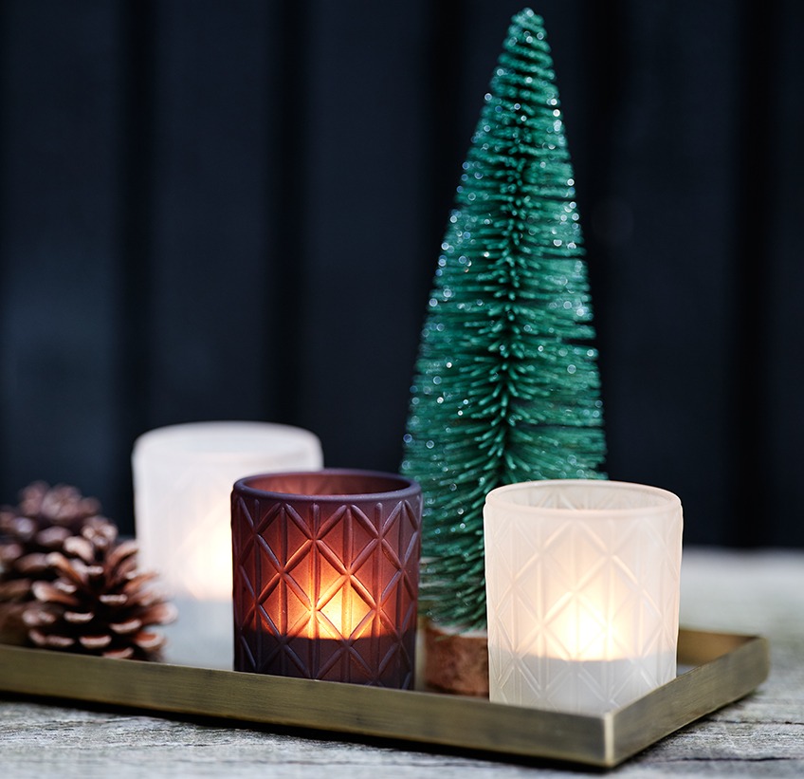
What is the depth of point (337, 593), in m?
0.951
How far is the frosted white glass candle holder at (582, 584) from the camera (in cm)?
92.0
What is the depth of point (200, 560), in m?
1.064
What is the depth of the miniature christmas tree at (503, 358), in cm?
100.4
